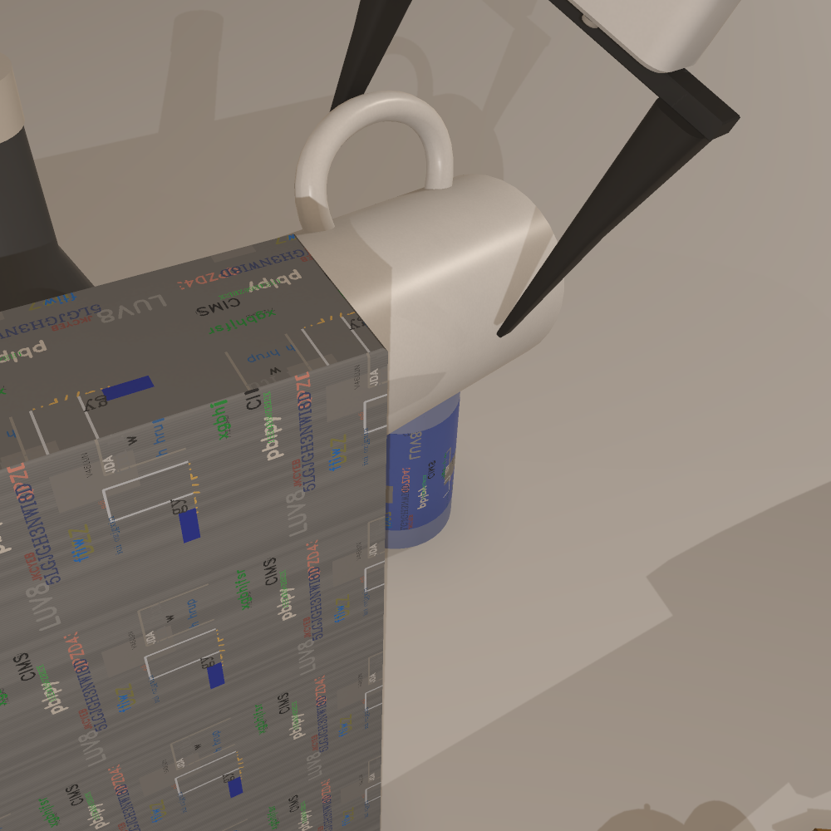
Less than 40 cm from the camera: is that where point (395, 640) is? no
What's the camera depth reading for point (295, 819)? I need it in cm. 35.3
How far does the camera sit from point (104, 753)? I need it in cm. 27.7
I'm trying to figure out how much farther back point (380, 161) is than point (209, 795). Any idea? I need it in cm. 54.1
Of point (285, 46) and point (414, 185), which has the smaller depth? point (414, 185)
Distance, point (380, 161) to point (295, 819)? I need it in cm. 60.8
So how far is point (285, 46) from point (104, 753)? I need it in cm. 85.0
